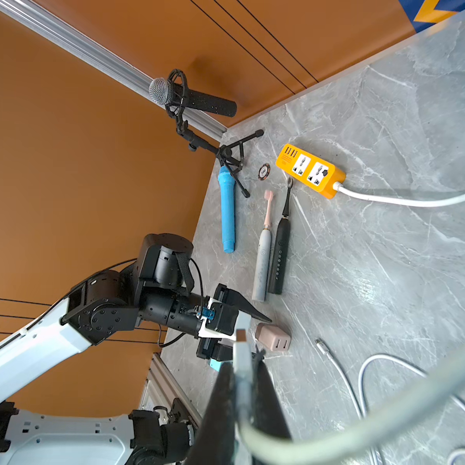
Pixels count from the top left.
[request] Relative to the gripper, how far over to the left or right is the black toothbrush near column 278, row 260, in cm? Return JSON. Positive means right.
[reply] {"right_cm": 6.2}
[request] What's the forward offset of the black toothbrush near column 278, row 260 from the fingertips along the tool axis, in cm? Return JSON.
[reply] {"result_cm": 34.6}
